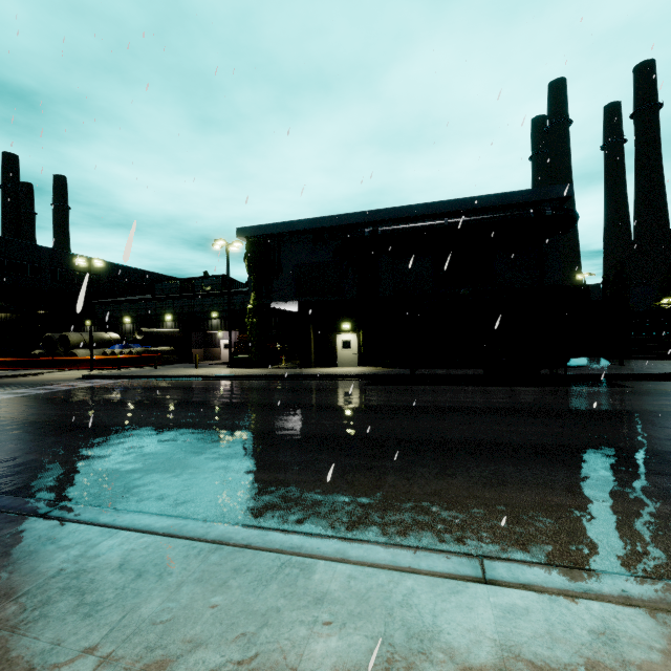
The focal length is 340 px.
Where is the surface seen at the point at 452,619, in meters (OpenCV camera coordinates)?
(0.85, 2.06, 2.43)

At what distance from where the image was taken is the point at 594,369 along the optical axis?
58.6ft

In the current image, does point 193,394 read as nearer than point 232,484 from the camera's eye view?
No

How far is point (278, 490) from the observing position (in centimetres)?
522

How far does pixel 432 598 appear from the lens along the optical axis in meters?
2.63

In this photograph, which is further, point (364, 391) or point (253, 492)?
point (364, 391)

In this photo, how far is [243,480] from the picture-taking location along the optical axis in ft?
18.4

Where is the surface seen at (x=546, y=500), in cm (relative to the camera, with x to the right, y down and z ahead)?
(292, 228, 463)

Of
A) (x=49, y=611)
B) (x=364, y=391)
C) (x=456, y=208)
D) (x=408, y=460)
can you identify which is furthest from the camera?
(x=456, y=208)

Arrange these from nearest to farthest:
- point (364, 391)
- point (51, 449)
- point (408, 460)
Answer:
point (408, 460) → point (51, 449) → point (364, 391)

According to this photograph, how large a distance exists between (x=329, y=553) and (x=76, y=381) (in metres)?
26.7

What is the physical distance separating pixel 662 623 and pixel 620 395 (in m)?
12.3

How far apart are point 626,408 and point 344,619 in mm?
11360

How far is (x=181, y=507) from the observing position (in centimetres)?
475

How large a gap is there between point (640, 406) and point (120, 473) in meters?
13.7

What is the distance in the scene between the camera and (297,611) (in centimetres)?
254

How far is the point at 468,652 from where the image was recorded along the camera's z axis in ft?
7.12

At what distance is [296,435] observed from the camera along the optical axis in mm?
8180

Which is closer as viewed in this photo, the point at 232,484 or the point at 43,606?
the point at 43,606

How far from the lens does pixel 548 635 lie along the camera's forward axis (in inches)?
89.4

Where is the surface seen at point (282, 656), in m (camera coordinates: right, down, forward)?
(-0.34, 2.09, 2.18)

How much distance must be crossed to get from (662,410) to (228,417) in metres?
12.6

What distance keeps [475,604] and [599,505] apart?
10.1 ft
